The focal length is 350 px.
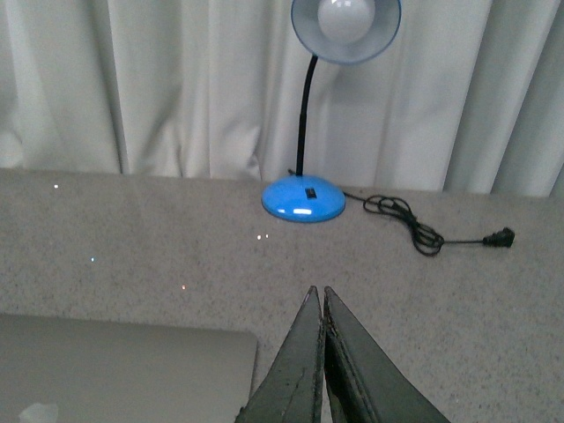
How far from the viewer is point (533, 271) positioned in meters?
0.461

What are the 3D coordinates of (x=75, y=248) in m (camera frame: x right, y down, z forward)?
(-0.282, 0.045, 0.476)

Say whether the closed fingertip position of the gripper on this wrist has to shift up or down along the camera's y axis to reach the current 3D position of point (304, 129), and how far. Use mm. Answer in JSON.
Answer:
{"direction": "up", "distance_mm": 166}

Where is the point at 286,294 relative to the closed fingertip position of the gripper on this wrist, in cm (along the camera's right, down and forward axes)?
(-0.2, 7.0, 31.0)

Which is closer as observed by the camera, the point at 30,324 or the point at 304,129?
the point at 30,324

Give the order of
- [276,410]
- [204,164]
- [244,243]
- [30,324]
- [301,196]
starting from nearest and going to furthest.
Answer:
1. [276,410]
2. [30,324]
3. [244,243]
4. [301,196]
5. [204,164]

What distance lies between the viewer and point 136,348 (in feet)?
1.086

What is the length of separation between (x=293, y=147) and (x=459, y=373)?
0.444 m

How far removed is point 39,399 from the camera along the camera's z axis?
28.4 centimetres

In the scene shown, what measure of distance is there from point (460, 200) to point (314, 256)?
331mm

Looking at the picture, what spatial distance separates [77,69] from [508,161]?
2.600 ft

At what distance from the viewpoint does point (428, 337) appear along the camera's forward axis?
1.181ft

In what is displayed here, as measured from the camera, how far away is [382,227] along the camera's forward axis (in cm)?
54.3

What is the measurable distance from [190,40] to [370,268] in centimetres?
46.9

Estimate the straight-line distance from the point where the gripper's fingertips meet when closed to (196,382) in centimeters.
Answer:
24.8

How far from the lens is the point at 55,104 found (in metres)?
0.602

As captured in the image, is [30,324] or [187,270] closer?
[30,324]

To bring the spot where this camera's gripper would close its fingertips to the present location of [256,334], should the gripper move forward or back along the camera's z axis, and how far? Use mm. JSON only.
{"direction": "forward", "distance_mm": 258}

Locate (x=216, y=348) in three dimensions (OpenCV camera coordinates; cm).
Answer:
(-6.2, 12.6, 33.2)

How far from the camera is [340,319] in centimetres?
8.3

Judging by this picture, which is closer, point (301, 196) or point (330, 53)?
point (330, 53)

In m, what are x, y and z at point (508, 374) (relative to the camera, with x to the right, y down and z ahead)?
(0.212, 0.148, 0.326)

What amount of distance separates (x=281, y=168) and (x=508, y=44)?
0.421 meters

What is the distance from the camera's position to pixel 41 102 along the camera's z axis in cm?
59.9

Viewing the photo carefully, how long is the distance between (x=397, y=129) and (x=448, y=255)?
0.254 m

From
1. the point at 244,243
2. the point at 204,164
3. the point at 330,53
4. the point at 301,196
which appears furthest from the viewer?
the point at 204,164

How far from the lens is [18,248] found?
0.472 metres
